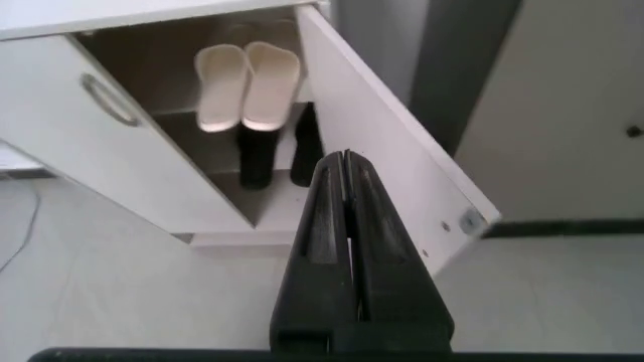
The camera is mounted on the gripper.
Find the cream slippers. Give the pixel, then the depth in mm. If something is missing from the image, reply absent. [247, 85], 562mm
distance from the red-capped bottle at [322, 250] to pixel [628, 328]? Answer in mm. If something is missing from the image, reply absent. absent
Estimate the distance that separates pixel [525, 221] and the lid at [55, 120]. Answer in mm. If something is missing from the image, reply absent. absent
